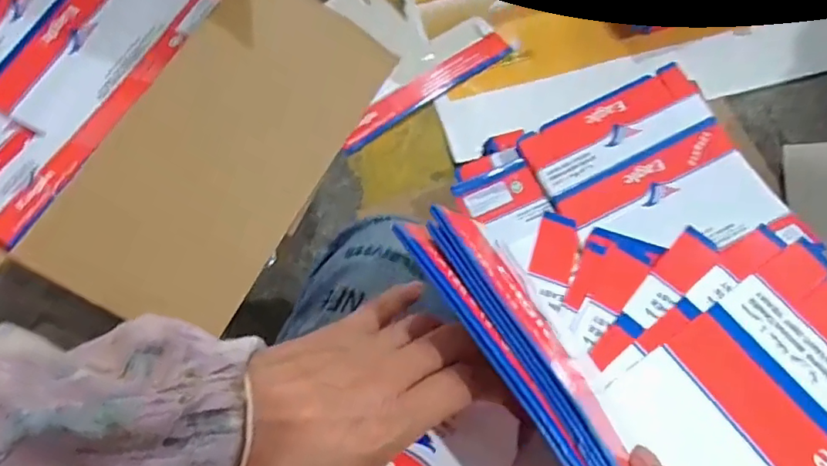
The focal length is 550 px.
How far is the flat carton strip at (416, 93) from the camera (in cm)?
94.1
